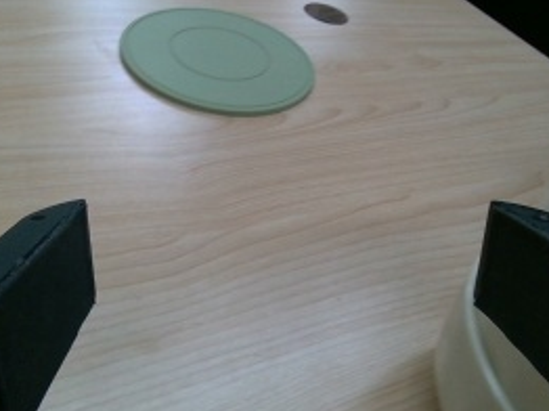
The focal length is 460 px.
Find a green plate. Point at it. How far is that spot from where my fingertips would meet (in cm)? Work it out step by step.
Where the fingertips would meet: at (284, 227), depth ≈ 11.4 cm
Green plate: at (210, 55), depth ≈ 36.8 cm
Forward = object depth - fingertip depth = 36.8 - 11.4 = 25.4 cm
Right of the fingertips ≈ -3.8 cm
Down from the fingertips ≈ -12.2 cm
Total distance = √(forward² + right² + down²) = √(25.4² + (-3.8)² + (-12.2)²) = 28.4 cm
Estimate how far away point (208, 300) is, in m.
0.22
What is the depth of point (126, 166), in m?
0.27
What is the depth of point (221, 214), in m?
0.26
